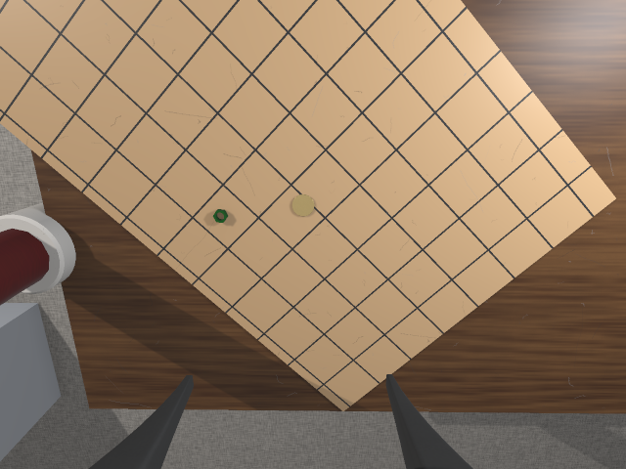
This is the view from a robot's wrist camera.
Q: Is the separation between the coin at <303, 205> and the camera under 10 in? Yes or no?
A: no
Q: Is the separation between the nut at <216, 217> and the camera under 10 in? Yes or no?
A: no
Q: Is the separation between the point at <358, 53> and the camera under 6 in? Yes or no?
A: no
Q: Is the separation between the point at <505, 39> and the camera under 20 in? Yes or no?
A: yes
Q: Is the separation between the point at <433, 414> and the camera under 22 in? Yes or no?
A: no
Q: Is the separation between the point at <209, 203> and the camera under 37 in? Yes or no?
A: yes
